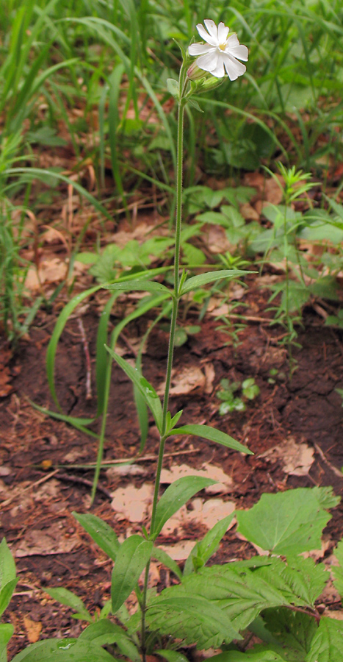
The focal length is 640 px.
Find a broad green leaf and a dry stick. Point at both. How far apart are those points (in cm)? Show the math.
Broad green leaf: pixel (286, 521), depth ≈ 35.2 cm
Dry stick: pixel (87, 360), depth ≈ 48.1 cm
Difference across the image ≈ 15.1 cm
Depth difference = 48.1 − 35.2 = 12.9 cm
Distance = √(difference across the image² + depth difference²) = √(15.1² + 12.9²) = 19.9 cm
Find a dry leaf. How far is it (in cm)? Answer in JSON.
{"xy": [132, 502], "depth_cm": 40.2}
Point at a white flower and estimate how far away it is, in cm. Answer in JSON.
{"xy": [219, 51], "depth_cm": 26.7}
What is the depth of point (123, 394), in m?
0.463
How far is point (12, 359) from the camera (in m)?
0.476
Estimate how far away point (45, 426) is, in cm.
44.5
